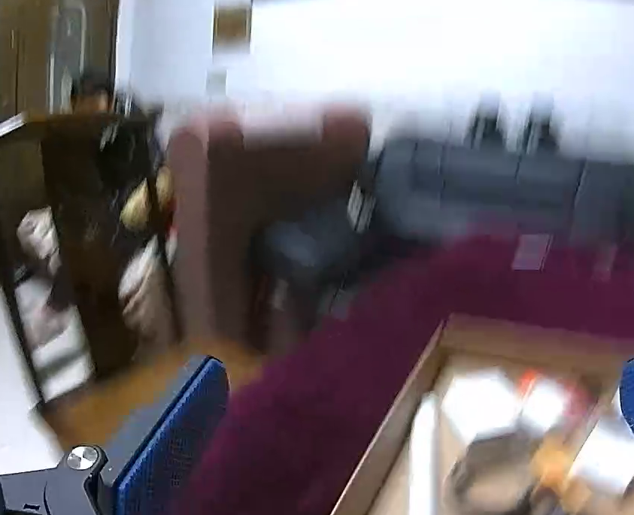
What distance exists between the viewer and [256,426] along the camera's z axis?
1.059 feet

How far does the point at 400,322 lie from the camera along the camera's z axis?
1.556 feet

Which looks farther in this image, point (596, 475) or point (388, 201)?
point (388, 201)

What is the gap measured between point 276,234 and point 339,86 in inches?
36.12

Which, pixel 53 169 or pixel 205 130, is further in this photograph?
pixel 205 130

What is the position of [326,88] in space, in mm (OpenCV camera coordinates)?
(25, -784, 2059)

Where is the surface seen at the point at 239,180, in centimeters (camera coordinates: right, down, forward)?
(-24.1, -22.8, 138.5)

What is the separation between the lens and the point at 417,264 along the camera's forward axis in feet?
2.07

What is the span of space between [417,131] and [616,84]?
32.44 inches

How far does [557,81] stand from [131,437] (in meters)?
1.85

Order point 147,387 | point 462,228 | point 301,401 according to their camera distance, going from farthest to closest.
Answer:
point 462,228 → point 147,387 → point 301,401

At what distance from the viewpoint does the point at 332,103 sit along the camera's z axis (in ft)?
6.76

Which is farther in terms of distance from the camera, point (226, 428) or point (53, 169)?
point (53, 169)

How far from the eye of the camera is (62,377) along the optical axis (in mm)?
1545

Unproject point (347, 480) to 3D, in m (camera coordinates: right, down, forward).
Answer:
(0.013, 0.144, 0.276)

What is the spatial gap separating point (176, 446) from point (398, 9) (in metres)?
2.04

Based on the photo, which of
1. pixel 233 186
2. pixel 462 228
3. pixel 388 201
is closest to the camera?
pixel 233 186

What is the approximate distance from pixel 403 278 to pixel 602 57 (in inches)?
57.85

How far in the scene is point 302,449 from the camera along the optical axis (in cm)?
30.2

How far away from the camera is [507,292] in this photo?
1.767 feet

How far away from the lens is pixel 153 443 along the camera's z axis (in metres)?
0.08

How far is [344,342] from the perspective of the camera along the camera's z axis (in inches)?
17.30

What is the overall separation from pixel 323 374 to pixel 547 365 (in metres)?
0.20
